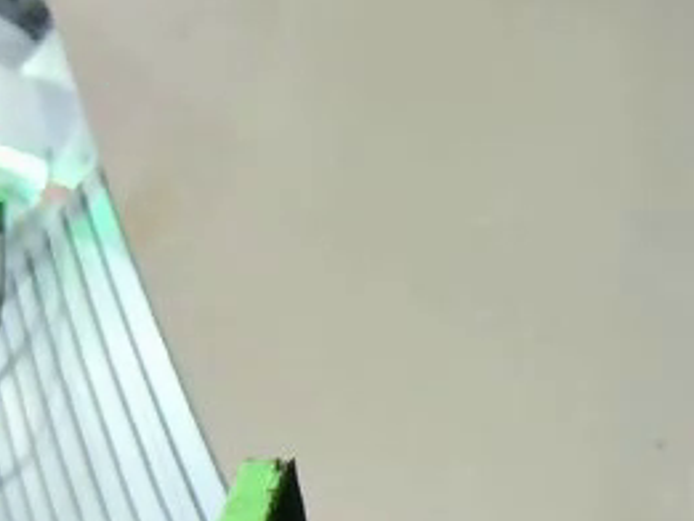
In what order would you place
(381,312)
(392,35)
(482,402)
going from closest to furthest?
(482,402), (381,312), (392,35)

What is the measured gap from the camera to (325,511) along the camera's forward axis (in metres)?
0.418

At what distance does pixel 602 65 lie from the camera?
0.398 m

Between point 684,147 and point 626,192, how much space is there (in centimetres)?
3.0

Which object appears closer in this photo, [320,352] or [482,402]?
[482,402]

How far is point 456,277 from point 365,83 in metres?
0.128

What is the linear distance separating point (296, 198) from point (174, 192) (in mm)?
101

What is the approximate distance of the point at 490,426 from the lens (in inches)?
14.92

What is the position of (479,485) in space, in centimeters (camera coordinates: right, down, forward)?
(5.1, 8.9, 37.3)

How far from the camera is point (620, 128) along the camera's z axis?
38.3 centimetres

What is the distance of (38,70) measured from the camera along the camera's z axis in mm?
1024

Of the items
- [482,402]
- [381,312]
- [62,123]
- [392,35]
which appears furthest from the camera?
[62,123]

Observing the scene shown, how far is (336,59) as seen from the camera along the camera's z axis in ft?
1.667

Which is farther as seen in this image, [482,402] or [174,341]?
[174,341]

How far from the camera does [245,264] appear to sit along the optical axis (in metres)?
0.500

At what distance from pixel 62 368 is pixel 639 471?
608 mm

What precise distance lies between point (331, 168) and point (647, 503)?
235 millimetres

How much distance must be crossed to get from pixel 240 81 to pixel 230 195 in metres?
0.074

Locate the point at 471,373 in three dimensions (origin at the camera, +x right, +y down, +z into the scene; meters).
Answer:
(0.050, 0.046, 0.392)

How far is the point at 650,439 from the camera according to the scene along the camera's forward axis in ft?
1.094

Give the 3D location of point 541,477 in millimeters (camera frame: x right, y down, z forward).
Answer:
(72, 83, 357)

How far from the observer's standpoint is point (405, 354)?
0.416 meters

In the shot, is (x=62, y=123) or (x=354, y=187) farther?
(x=62, y=123)
